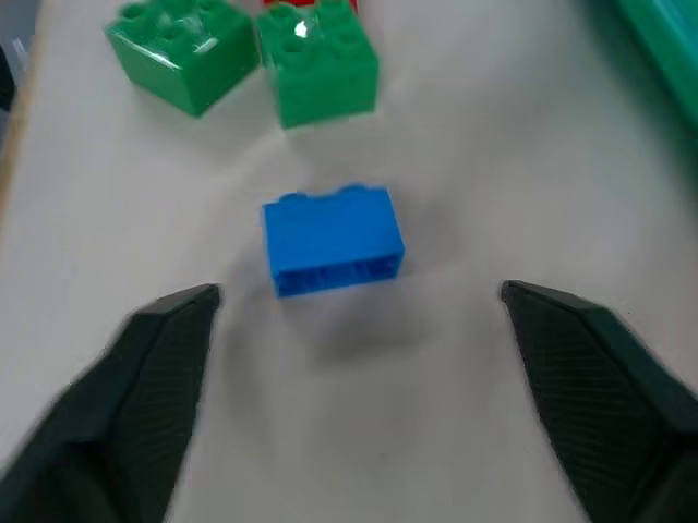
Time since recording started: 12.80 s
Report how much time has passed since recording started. 12.80 s
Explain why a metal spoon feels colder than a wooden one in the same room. Metal conducts heat away from your hand faster than wood does, so it feels colder even at the same temperature.
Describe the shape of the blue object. It is a rectangular block with rounded studs on one side and a hollow opening on the opposite side.
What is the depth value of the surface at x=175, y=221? Roughly 125 mm.
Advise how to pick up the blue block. Center the fingers around the blue block, lower them to either side of it, and close gently until it is held firmly.
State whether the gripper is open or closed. The gripper is open, with a wide gap between its two fingers.
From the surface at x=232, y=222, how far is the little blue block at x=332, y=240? Roughly 38 mm.
